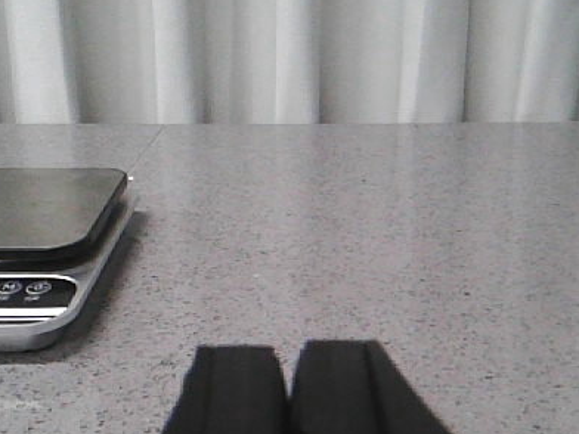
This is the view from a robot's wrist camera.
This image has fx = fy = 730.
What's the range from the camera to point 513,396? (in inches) 12.5
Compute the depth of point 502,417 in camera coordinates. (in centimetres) 30.3
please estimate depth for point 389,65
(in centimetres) 79.5
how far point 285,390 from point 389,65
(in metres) 0.731
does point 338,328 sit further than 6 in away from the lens yes
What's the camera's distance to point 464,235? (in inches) 19.2
